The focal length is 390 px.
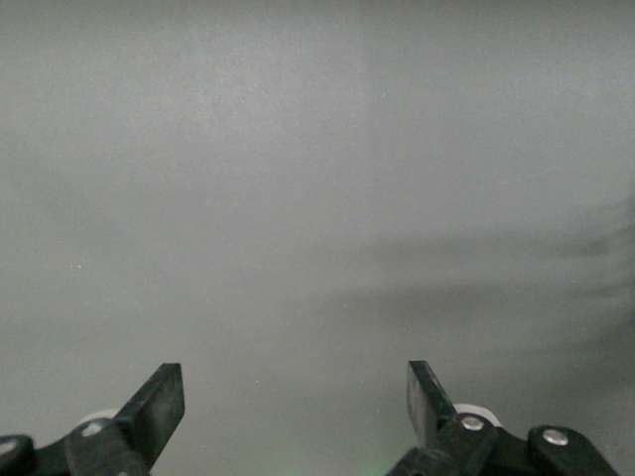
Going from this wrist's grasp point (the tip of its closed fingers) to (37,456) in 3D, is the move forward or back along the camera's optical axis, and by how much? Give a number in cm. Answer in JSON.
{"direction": "back", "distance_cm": 6.2}

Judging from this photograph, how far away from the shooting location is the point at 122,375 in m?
0.59

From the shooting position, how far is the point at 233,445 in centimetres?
61.8

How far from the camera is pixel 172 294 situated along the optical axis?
560 millimetres

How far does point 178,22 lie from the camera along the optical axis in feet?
1.57

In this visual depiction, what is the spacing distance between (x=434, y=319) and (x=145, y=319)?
427mm

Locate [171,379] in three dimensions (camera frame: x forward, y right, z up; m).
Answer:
(0.139, -0.054, -0.050)

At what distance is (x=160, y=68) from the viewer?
0.49 meters

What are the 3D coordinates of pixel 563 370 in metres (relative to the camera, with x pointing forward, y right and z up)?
(0.574, 0.365, -0.193)

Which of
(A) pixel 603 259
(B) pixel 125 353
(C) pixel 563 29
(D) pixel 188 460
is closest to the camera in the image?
(C) pixel 563 29

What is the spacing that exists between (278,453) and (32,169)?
560 millimetres

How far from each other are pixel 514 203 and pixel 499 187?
0.102 ft

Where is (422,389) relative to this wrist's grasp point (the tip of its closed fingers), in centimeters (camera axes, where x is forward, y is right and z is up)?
(-3.8, 4.4, 1.4)

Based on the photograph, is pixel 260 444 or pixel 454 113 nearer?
pixel 454 113

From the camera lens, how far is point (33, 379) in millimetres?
597

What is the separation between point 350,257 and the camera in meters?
0.54

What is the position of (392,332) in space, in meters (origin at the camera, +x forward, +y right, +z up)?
(0.567, 0.106, -0.133)

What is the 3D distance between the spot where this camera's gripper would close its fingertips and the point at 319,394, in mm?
462

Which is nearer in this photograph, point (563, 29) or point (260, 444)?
point (563, 29)

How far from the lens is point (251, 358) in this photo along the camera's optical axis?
1.906 feet

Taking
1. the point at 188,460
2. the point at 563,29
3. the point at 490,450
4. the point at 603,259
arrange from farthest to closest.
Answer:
the point at 188,460, the point at 603,259, the point at 563,29, the point at 490,450

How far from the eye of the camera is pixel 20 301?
568mm

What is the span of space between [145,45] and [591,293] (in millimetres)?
695

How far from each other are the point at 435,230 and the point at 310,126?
0.22 meters

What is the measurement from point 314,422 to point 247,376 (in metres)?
0.13

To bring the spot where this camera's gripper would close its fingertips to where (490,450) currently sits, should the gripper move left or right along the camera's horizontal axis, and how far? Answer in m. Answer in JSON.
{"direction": "right", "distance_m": 0.053}
